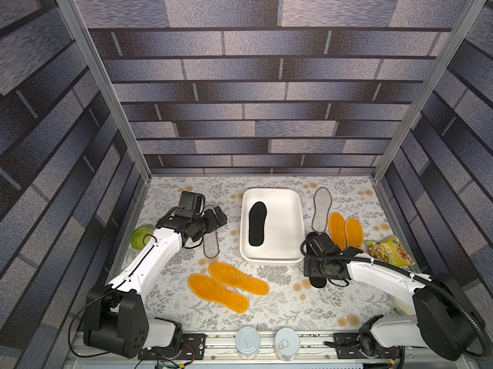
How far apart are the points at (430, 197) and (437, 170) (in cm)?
10.6
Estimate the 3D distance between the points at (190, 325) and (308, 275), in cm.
42.8
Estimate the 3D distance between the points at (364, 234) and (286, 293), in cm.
42.5
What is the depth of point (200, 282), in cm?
88.5
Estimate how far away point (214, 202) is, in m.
1.126
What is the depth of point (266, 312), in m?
0.825
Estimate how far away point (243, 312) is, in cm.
82.1
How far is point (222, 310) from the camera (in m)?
0.831
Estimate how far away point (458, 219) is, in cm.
78.3
